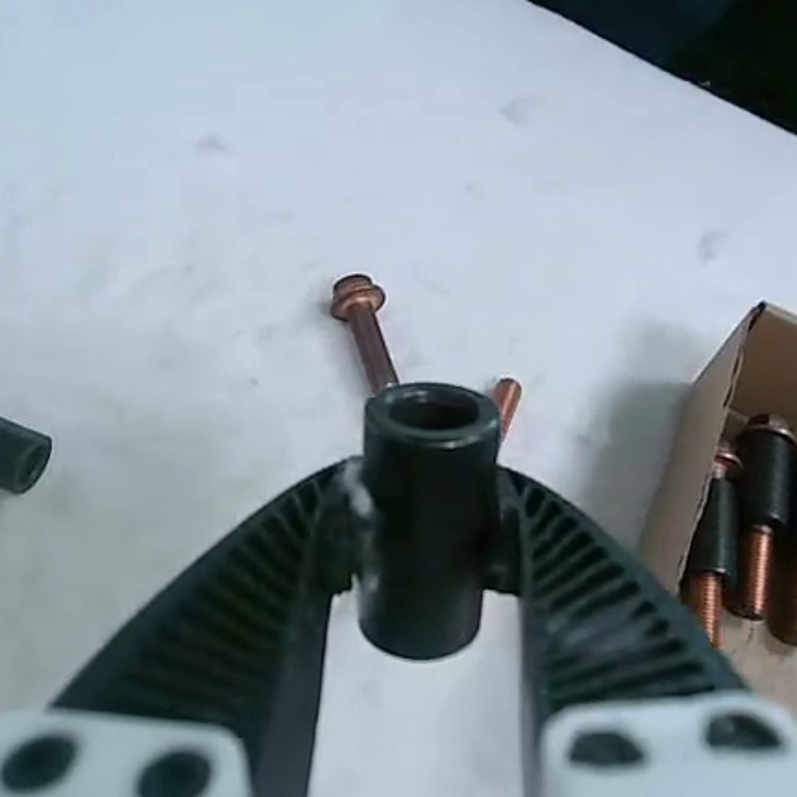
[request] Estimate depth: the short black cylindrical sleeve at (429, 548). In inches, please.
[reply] Approximately 4.6 in.
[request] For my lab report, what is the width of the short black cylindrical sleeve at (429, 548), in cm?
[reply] Approximately 2.0 cm.
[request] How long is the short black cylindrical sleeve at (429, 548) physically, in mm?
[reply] Approximately 41 mm.
